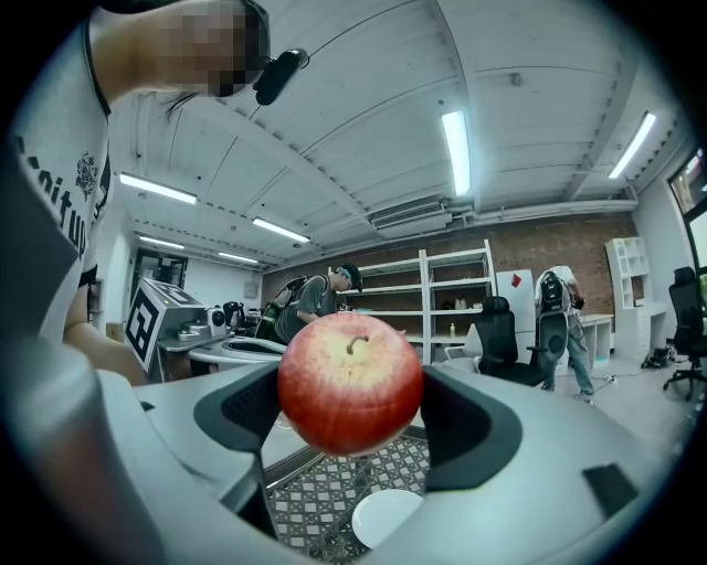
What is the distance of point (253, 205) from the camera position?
7.608 ft

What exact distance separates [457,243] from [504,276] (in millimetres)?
1060

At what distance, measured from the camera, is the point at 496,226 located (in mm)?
2262

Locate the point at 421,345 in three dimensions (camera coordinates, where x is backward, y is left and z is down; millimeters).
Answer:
(-2669, -1118, 1134)

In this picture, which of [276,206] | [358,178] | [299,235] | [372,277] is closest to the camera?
[358,178]

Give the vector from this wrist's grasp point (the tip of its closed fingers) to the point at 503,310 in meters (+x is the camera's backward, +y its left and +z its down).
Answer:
(-1.255, -1.505, 0.253)

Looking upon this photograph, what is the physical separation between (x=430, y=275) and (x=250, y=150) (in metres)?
3.052

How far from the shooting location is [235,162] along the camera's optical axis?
144.9cm

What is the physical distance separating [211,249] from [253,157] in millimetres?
3609

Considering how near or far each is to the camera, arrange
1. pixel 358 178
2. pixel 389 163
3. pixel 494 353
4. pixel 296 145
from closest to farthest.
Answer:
pixel 494 353, pixel 296 145, pixel 389 163, pixel 358 178

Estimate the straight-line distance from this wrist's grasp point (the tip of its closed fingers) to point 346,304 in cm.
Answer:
364.9

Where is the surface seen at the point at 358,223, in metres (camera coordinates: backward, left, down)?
(-3.081, -0.025, -1.107)

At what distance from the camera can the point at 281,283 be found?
211.08 inches

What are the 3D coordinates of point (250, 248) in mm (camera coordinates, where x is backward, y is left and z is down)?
(-4033, 2926, -881)

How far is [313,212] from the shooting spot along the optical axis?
8.900 ft

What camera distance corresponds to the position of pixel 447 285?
220.8 centimetres

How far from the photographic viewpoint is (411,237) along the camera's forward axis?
3054 millimetres

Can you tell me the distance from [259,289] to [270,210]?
3.619 meters

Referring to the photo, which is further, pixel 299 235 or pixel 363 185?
pixel 299 235

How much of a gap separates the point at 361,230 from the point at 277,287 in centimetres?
378.0

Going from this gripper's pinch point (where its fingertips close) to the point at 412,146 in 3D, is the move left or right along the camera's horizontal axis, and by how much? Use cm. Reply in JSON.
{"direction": "right", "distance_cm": 61.3}

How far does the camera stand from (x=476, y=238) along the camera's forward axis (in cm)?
244.7

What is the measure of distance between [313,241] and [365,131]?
278.6cm

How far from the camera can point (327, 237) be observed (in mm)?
3649

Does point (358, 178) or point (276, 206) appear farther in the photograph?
point (276, 206)

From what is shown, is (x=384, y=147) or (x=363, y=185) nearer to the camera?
(x=384, y=147)

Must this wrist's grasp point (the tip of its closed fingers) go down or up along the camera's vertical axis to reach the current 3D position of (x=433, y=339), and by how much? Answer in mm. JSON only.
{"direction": "down", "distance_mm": 790}
